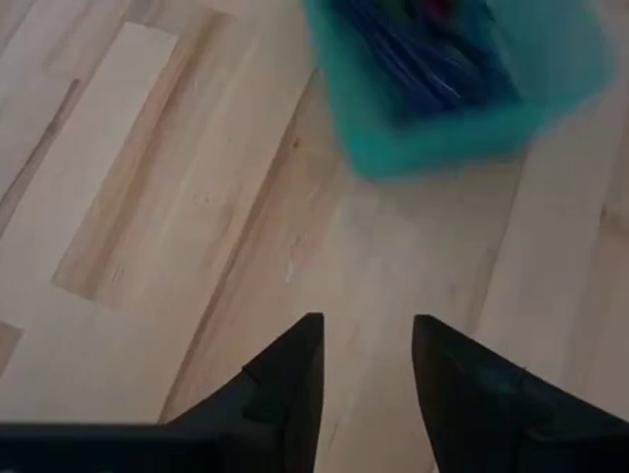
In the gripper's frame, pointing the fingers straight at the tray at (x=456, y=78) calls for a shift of 2.5 inches to the right and 2.5 inches up.
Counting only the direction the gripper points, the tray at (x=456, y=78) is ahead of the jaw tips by 7.9 inches.
